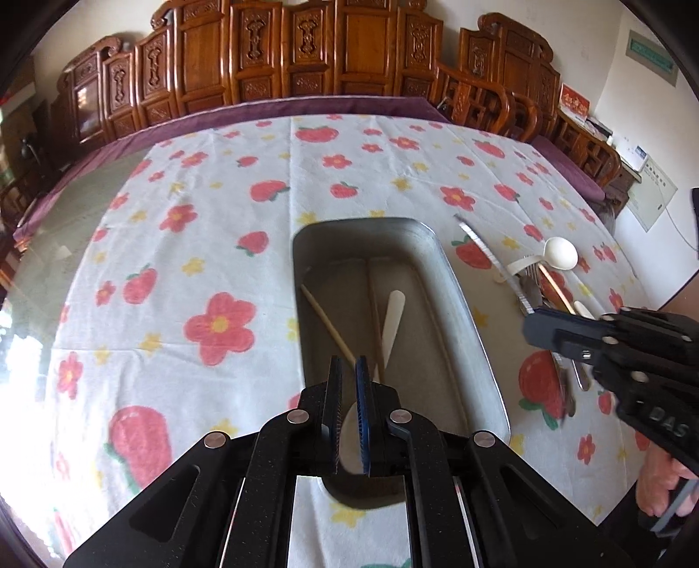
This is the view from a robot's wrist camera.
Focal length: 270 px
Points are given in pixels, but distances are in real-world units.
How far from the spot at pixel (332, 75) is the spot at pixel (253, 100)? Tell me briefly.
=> approx 14.0 inches
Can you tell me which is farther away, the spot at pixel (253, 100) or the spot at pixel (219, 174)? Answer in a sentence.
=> That's the spot at pixel (253, 100).
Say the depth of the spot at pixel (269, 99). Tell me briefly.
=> Maybe 34.3 inches.
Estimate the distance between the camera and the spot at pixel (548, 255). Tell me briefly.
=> 11.6 inches.
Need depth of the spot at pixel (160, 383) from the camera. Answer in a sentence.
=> Its depth is about 7.2 inches.
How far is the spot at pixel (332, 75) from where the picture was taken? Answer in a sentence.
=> Its depth is about 33.4 inches.
